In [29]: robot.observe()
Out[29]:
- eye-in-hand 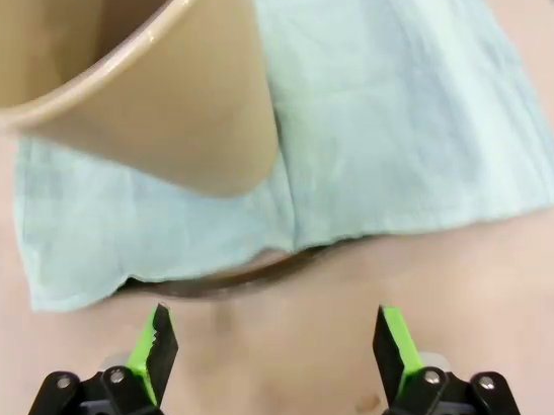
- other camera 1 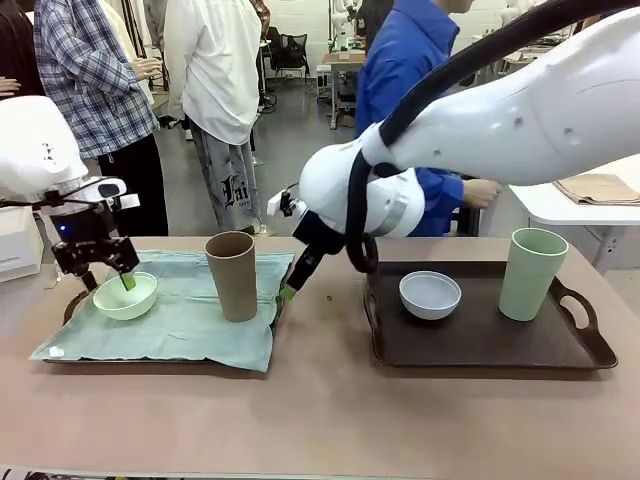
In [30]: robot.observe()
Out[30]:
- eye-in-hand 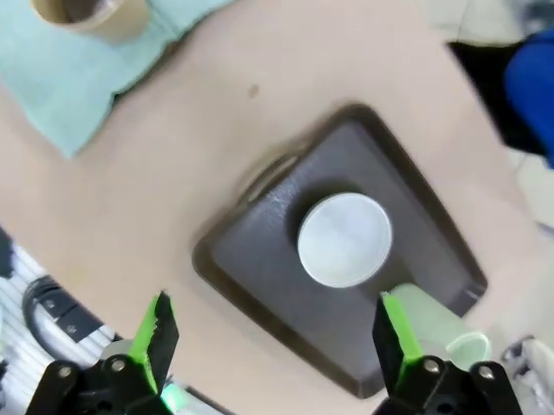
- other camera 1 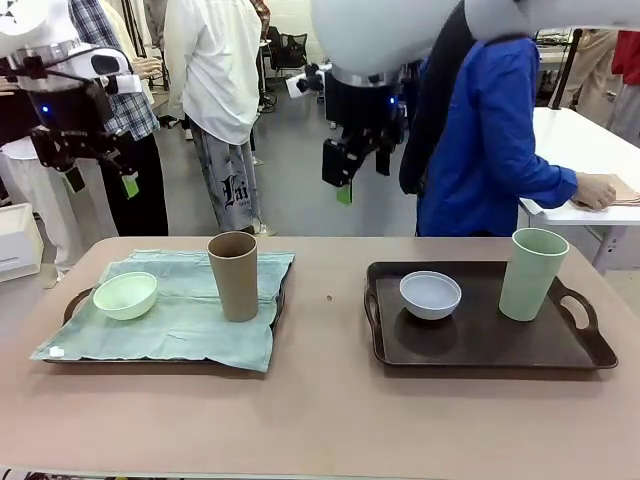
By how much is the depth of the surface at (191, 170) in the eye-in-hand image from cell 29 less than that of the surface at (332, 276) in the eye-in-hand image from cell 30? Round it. 30 centimeters
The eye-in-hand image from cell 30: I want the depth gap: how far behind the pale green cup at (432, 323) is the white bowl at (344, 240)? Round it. 6 centimeters
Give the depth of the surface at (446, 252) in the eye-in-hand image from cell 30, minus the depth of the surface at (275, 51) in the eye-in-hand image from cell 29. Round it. 29 centimeters
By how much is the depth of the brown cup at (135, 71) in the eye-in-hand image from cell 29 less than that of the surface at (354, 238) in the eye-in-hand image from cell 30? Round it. 40 centimeters
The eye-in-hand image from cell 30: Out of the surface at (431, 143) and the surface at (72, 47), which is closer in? The surface at (72, 47)
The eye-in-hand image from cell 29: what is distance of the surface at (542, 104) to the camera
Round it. 21 centimeters
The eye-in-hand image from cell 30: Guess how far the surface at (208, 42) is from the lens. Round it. 39 centimeters
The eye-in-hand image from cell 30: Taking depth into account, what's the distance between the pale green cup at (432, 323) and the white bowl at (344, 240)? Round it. 15 centimeters
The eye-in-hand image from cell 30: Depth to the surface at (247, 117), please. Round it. 42 centimeters
